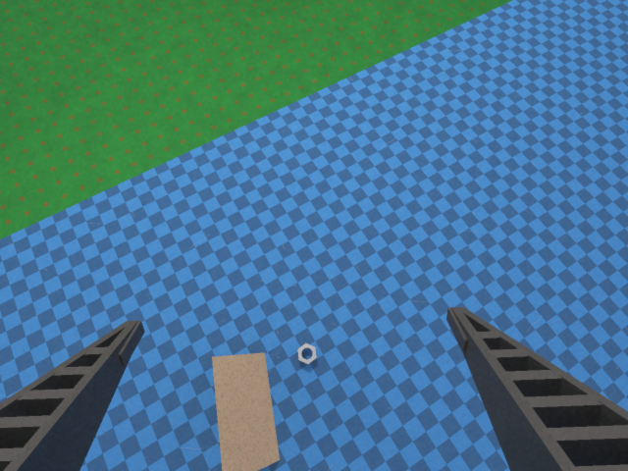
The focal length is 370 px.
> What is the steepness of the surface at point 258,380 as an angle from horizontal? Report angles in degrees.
around 57 degrees
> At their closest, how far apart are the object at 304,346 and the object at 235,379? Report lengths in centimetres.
around 3 centimetres
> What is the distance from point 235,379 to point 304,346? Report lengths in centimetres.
around 7 centimetres
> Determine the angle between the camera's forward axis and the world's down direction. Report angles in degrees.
around 22 degrees
